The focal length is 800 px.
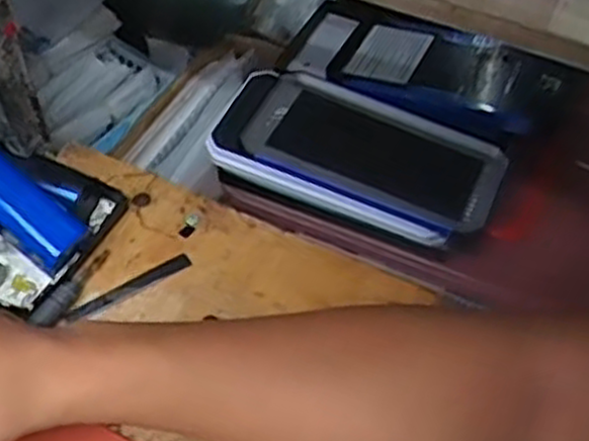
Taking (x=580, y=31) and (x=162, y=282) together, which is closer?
(x=580, y=31)

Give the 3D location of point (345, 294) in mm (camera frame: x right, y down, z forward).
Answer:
(31, 45, 490)

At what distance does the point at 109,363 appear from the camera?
0.376 meters

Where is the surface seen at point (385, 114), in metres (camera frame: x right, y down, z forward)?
(0.063, -0.074, 0.565)

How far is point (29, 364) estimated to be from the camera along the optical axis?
14.36 inches

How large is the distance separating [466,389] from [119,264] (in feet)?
0.767

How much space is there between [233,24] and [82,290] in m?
0.393

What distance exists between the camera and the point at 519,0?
319 mm

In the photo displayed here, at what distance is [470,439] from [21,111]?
1.142ft

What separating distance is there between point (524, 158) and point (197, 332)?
0.272 m

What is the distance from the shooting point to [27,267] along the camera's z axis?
493 mm

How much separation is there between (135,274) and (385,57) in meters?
0.237

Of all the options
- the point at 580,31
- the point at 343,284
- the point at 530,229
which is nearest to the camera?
the point at 580,31

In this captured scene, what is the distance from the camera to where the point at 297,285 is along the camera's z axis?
0.493m

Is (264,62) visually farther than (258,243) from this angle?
Yes

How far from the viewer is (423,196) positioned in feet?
1.740

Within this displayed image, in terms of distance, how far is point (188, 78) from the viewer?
71.2 centimetres

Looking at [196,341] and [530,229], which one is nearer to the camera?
[196,341]

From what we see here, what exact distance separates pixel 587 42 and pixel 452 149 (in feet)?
0.792

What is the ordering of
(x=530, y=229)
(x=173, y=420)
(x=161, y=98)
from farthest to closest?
(x=161, y=98), (x=530, y=229), (x=173, y=420)

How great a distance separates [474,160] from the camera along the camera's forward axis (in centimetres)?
55.2

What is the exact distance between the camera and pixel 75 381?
37.1cm

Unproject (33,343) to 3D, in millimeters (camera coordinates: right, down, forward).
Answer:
(-122, 57, 372)
